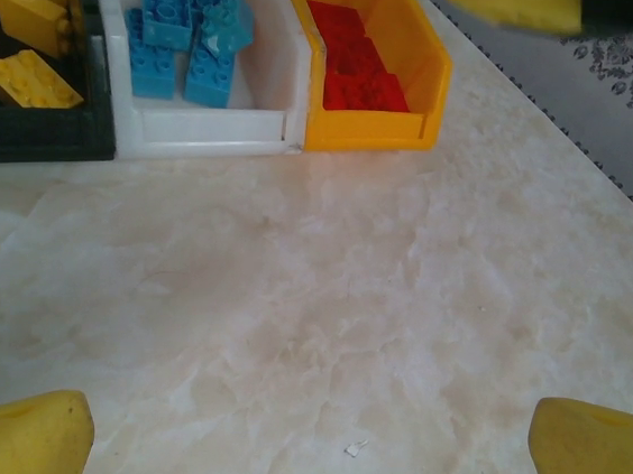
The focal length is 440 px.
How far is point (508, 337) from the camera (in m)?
0.34
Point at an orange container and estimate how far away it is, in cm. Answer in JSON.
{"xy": [401, 33], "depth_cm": 36.6}
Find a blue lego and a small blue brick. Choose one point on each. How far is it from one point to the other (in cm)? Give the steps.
Blue lego: pixel (166, 11), depth ≈ 30.0 cm
Small blue brick: pixel (209, 77), depth ≈ 31.6 cm
Difference across the image ≈ 4.7 cm
Depth difference = 31.6 − 30.0 = 1.6 cm
Straight-line distance = √(difference across the image² + depth difference²) = √(4.7² + 1.6²) = 5.0 cm
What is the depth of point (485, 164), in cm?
42.2
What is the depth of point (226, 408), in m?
0.24
